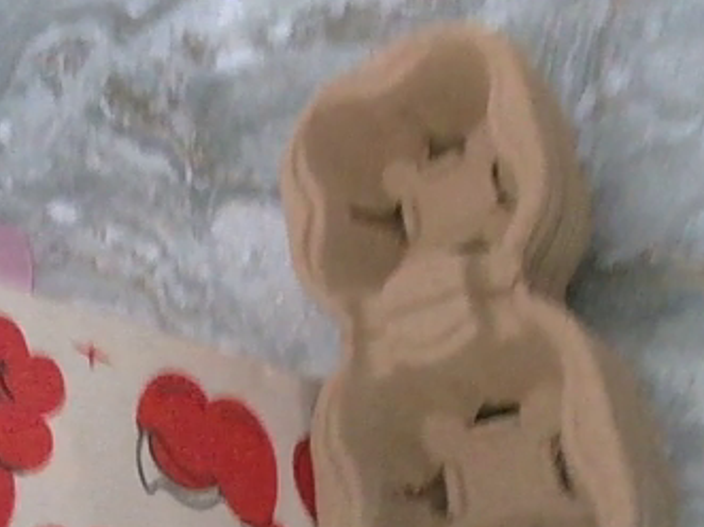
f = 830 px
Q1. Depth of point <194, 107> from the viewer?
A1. around 50.1 centimeters

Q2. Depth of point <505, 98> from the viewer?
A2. around 28.3 centimeters

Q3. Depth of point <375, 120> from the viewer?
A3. around 33.2 centimeters

